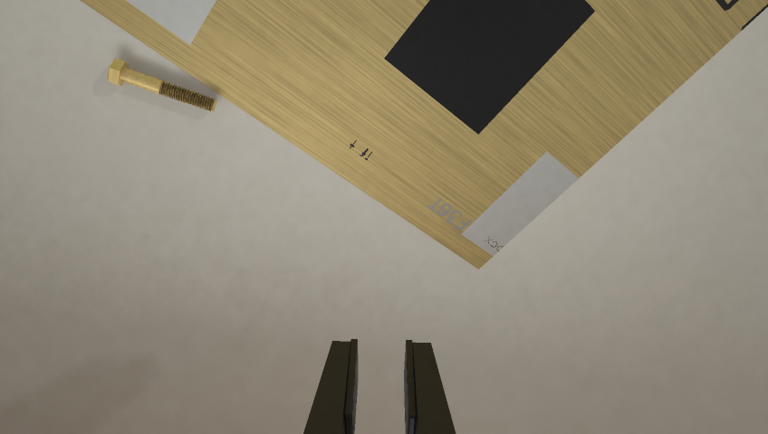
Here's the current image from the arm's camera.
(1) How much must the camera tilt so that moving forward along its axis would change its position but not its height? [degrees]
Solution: around 58°
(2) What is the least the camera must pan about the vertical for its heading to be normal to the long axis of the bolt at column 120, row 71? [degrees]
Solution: around 22°
